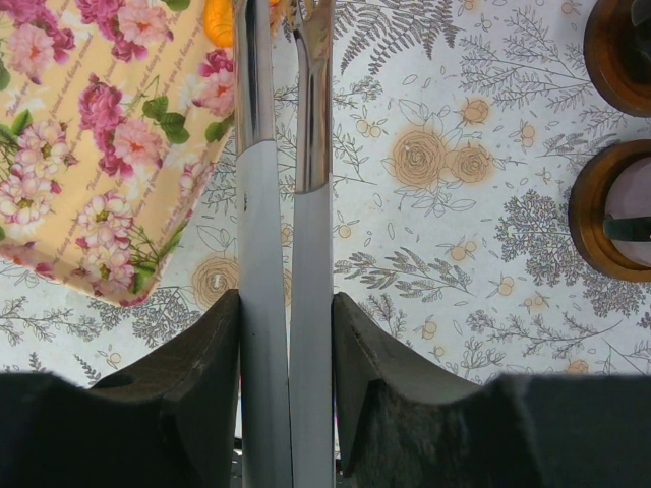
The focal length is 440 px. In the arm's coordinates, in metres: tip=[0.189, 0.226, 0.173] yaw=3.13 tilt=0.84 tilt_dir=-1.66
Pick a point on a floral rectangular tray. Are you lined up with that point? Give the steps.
Floral rectangular tray: pixel (58, 133)
Going straight down, the gripper lands at: (287, 302)
Error right in the picture: about -0.143 m
Error up in the picture: about 0.091 m
Picture right, in the arm's axes = (cos(yaw), sin(yaw)) = (cos(3.13), sin(3.13)) = (-1.000, 0.012)
Picture up, in the arm's axes = (-sin(yaw), cos(yaw)) = (-0.012, -1.000)
Move = error right * picture right + error up * picture up = -0.143 * (-1.000, 0.012) + 0.091 * (-0.012, -1.000) = (0.142, -0.093) m
Goal = tip + move = (0.189, 0.226) + (0.142, -0.093) = (0.331, 0.133) m
Length of the move = sqrt(0.142^2 + (-0.093)^2) = 0.170 m
Lined up (within 0.02 m)? 0.170 >= 0.02, so no
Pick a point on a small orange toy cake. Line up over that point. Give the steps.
Small orange toy cake: pixel (219, 20)
Going straight down, the gripper lands at: (287, 302)
Error right in the picture: about -0.034 m
Error up in the picture: about 0.166 m
Picture right, in the arm's axes = (cos(yaw), sin(yaw)) = (cos(3.13), sin(3.13)) = (-1.000, 0.012)
Picture up, in the arm's axes = (-sin(yaw), cos(yaw)) = (-0.012, -1.000)
Move = error right * picture right + error up * picture up = -0.034 * (-1.000, 0.012) + 0.166 * (-0.012, -1.000) = (0.032, -0.166) m
Goal = tip + move = (0.189, 0.226) + (0.032, -0.166) = (0.221, 0.060) m
Length of the move = sqrt(0.032^2 + (-0.166)^2) = 0.169 m
Lined up before the move (within 0.02 m)? 0.169 >= 0.02, so no
